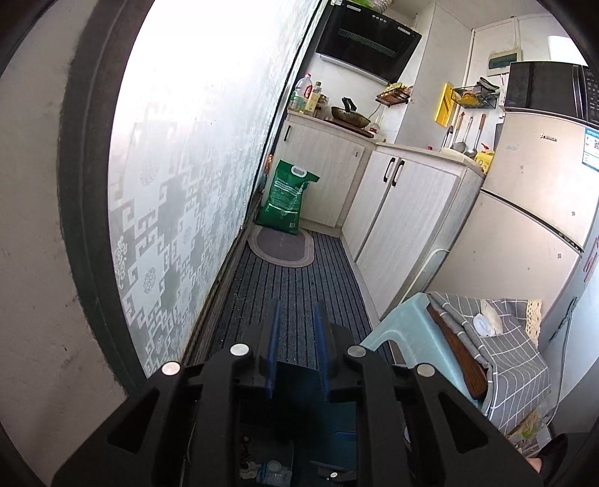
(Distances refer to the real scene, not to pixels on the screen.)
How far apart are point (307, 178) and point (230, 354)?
54.75 inches

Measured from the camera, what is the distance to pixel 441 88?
3.514 feet

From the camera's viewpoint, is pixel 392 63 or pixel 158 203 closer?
pixel 158 203

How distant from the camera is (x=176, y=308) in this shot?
1.025 feet

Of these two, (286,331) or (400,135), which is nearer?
(286,331)

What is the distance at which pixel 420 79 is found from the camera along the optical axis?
1.065 metres

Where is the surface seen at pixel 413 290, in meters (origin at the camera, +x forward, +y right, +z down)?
(0.723, 0.406, 0.145)

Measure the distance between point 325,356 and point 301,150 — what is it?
4.587 ft

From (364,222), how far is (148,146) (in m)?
1.169

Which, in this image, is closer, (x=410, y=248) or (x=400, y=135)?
(x=410, y=248)

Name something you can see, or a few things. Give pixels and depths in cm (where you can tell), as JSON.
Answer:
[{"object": "cloth-covered stand", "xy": [517, 348]}, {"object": "bin", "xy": [315, 397], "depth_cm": 34.9}, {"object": "striped floor mat", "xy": [300, 284], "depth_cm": 99.8}, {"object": "fridge", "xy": [524, 224]}, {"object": "green sack", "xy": [286, 198], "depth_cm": 135.1}, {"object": "frosted patterned glass door", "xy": [180, 187]}]

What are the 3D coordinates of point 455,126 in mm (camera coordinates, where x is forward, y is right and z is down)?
(1143, 1084, -837)

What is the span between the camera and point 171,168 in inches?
7.42

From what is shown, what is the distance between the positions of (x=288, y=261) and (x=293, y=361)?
57.0cm

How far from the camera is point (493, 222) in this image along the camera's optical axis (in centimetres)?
45.5

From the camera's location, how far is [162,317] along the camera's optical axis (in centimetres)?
25.7

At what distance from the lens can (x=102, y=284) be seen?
10.2 centimetres

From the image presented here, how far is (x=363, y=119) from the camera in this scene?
1396 mm
